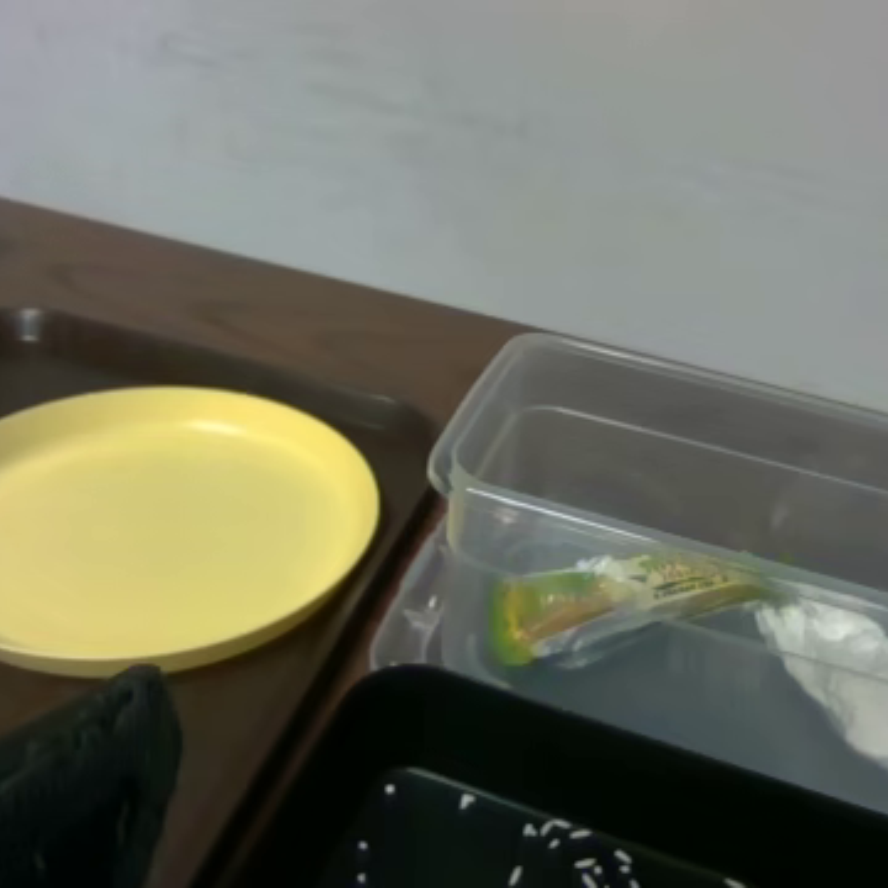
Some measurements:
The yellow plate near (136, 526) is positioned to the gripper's left.
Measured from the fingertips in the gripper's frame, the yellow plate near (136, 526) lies 18.3 cm left, 10.6 cm down and 22.6 cm forward.
